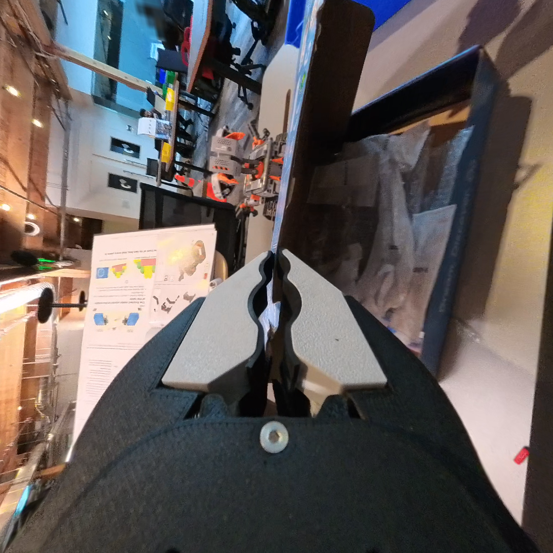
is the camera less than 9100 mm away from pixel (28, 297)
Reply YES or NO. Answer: YES
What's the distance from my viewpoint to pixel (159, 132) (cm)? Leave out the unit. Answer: 403.3
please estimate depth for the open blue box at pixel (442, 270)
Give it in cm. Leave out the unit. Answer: 21.1
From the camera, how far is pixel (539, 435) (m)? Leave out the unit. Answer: 0.182
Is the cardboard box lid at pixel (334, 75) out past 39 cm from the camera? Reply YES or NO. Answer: NO
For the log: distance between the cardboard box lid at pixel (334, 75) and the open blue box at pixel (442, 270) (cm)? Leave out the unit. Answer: 19.6
